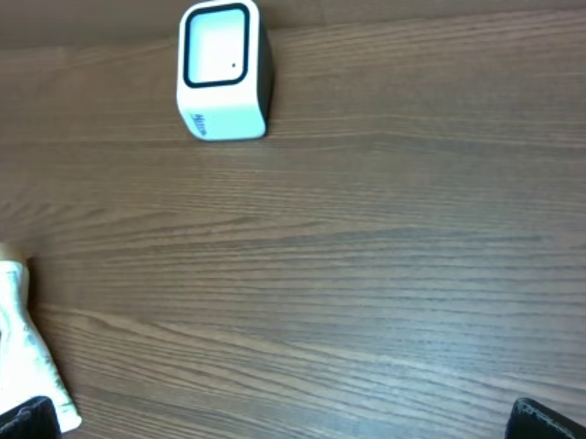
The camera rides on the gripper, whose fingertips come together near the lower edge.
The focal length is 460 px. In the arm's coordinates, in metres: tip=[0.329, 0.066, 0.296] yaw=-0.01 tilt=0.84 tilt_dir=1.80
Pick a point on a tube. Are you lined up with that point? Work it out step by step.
Tube: pixel (20, 349)
Where the gripper would land, going straight down: (375, 434)
Offset right in the image ≈ -0.329 m
Offset up in the image ≈ 0.072 m
Image right, in the arm's axes = (cos(yaw), sin(yaw)) = (cos(-0.01), sin(-0.01)) = (1.000, -0.010)
Image up, in the arm's axes = (-sin(yaw), cos(yaw)) = (0.010, 1.000)
Move = offset right × image right + offset up × image up = -0.329 × (1.000, -0.010) + 0.072 × (0.010, 1.000) = (-0.328, 0.075) m
Target = tip + move = (0.329, 0.066) + (-0.328, 0.075) = (0.001, 0.141) m
Length of the move = √((-0.328)² + 0.075²) = 0.336 m
Lined up (within 0.02 m)? 0.336 ≥ 0.02, so no
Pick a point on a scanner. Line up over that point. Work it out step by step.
Scanner: pixel (223, 70)
Where the gripper would land, going straight down: (375, 434)
Offset right in the image ≈ -0.125 m
Offset up in the image ≈ 0.342 m
Image right, in the arm's axes = (cos(yaw), sin(yaw)) = (cos(-0.01), sin(-0.01)) = (1.000, -0.010)
Image up, in the arm's axes = (-sin(yaw), cos(yaw)) = (0.010, 1.000)
Move = offset right × image right + offset up × image up = -0.125 × (1.000, -0.010) + 0.342 × (0.010, 1.000) = (-0.122, 0.343) m
Target = tip + move = (0.329, 0.066) + (-0.122, 0.343) = (0.207, 0.409) m
Length of the move = √((-0.122)² + 0.343²) = 0.364 m
Lined up already (within 0.02 m)? 0.364 ≥ 0.02, so no
